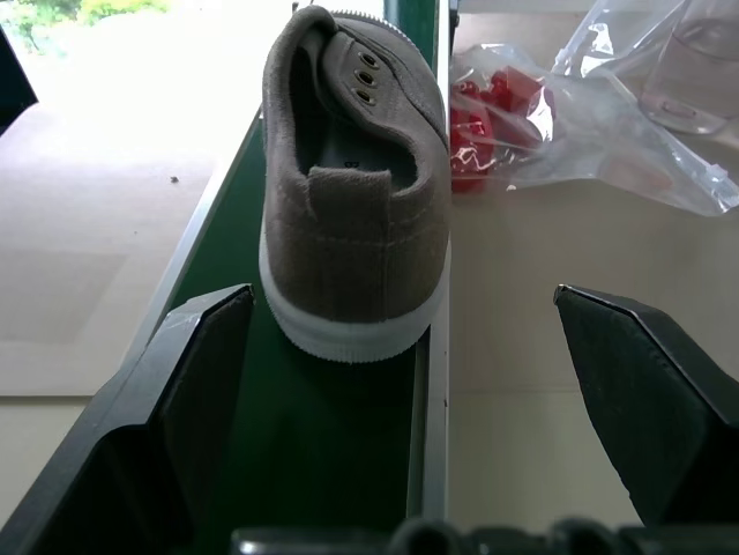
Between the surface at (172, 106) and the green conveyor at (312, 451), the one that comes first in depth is the green conveyor at (312, 451).
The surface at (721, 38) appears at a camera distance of 0.273 metres.
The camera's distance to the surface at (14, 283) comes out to 0.210 metres.
